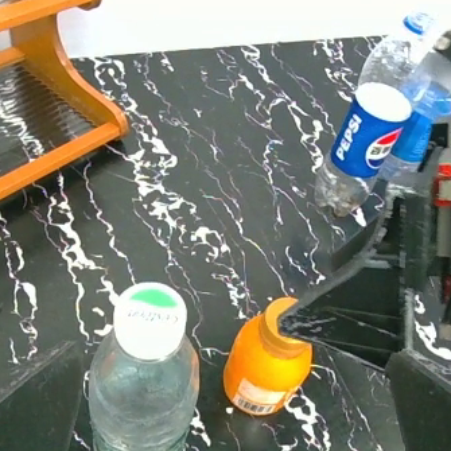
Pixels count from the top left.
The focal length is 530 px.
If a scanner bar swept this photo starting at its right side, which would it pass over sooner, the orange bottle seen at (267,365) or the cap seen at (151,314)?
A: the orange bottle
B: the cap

A

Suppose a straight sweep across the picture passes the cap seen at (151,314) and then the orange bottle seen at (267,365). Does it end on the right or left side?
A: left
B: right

B

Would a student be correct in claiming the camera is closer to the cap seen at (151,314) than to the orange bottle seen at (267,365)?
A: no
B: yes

B

